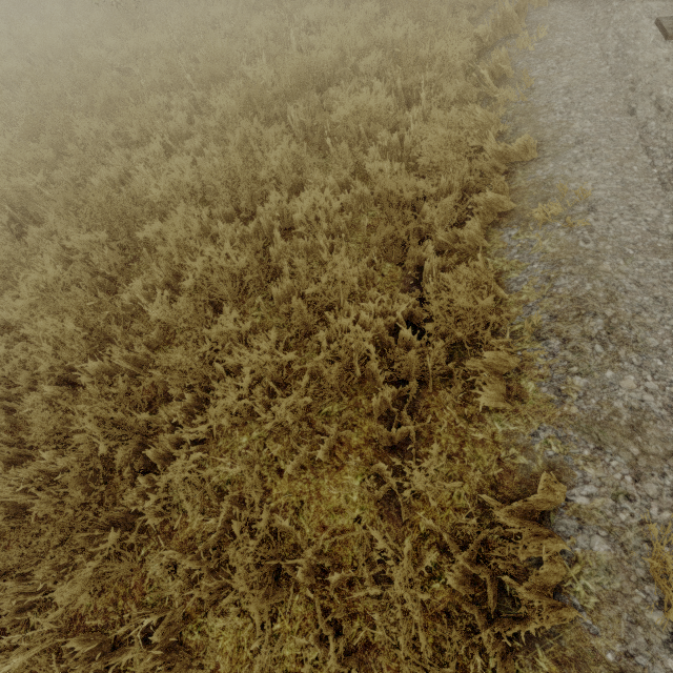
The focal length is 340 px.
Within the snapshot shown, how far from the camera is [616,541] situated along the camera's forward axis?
187cm

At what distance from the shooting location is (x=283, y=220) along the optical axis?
13.5ft

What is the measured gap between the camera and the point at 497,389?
2621 mm

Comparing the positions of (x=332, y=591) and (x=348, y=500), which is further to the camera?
(x=348, y=500)

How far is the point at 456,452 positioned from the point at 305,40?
24.3 ft

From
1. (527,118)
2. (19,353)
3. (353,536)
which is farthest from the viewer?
(527,118)

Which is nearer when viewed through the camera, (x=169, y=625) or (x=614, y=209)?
(x=169, y=625)

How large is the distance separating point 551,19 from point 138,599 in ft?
27.2

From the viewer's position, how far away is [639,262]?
2.67 metres

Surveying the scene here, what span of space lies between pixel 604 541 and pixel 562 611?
45 cm

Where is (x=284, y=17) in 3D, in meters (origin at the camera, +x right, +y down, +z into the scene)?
(-1.05, -6.46, 6.81)

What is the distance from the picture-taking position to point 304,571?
7.23 feet

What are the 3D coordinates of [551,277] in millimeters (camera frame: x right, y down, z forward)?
(1806, -499, 2826)

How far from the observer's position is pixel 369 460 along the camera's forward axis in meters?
2.71

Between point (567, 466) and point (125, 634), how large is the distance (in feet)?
10.6

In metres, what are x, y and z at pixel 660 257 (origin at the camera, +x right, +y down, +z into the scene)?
(2.58, -0.63, 2.67)

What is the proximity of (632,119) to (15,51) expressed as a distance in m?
12.1

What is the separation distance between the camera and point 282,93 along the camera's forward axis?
16.9 feet

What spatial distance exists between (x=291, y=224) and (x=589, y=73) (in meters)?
4.03

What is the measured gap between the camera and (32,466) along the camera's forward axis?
8.74 feet

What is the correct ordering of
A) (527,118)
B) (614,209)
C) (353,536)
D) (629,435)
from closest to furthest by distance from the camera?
(629,435) < (353,536) < (614,209) < (527,118)

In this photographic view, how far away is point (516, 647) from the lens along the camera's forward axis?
1.96m

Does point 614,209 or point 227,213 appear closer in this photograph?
point 614,209
